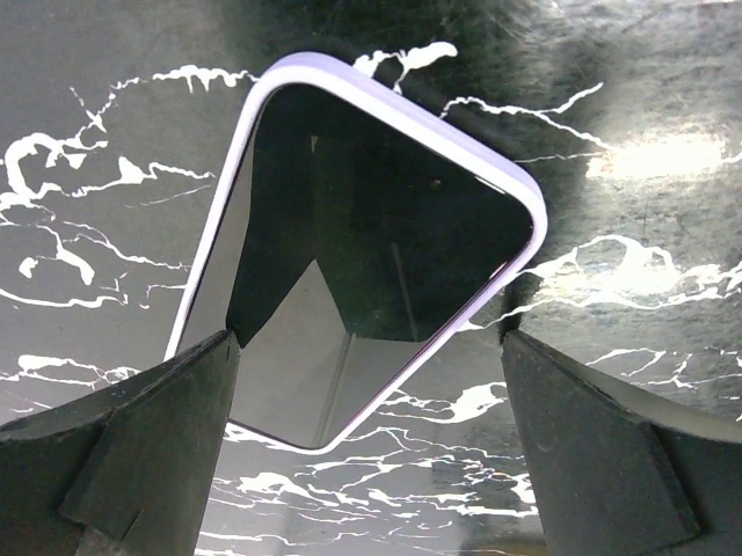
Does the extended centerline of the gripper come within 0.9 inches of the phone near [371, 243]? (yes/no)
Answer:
no
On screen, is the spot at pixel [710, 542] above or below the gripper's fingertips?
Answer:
below
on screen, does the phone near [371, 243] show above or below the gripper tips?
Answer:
above
